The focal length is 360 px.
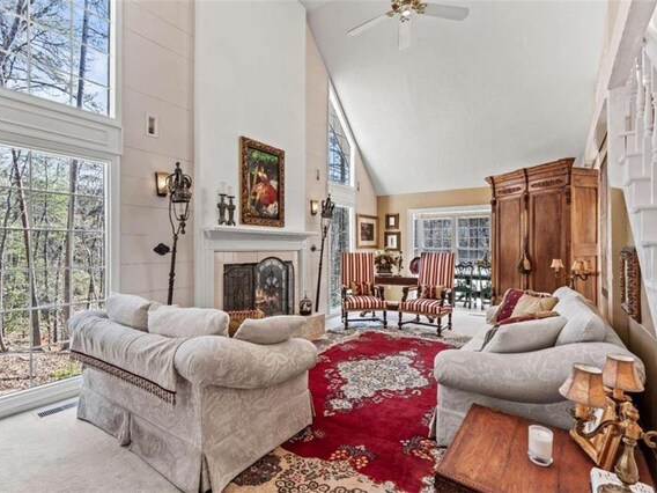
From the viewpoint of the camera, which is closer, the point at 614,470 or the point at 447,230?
the point at 614,470

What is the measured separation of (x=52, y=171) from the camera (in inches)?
123

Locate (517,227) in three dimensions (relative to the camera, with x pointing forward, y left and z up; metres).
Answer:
(5.11, -2.65, 0.27)

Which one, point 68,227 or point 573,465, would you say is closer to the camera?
point 573,465

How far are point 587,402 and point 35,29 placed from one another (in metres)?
4.48

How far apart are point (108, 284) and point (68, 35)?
2274 millimetres

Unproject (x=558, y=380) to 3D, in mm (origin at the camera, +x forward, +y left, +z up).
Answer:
(1874, -1180, -687)

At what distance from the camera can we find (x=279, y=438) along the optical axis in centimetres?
229

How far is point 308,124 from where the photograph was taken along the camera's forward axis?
233 inches

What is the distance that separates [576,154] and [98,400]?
7.08 meters

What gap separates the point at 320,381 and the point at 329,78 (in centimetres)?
517

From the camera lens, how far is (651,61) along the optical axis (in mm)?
1630

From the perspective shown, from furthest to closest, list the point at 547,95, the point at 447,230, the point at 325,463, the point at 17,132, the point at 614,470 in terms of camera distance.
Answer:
1. the point at 447,230
2. the point at 547,95
3. the point at 17,132
4. the point at 325,463
5. the point at 614,470

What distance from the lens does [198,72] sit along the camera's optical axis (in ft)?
13.5

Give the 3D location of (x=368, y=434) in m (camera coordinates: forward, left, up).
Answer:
(2.48, -0.27, -1.28)

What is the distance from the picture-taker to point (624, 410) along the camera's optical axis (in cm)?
124

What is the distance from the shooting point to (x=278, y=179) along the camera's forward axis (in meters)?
5.08

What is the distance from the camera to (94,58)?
11.2ft

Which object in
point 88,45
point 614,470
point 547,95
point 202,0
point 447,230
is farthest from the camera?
point 447,230

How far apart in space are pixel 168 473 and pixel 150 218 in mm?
2509

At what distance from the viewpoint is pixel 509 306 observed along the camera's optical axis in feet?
11.9

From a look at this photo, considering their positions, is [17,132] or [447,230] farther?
[447,230]

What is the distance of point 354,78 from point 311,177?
192cm
